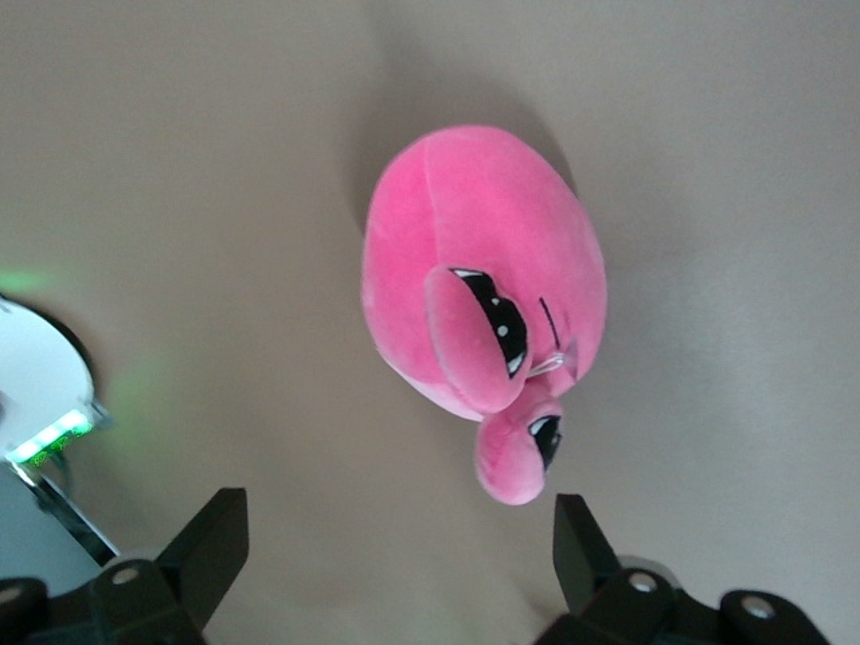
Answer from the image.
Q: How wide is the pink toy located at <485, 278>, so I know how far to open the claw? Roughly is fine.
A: Around 133 mm.
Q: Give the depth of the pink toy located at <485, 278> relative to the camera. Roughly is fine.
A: Around 226 mm.
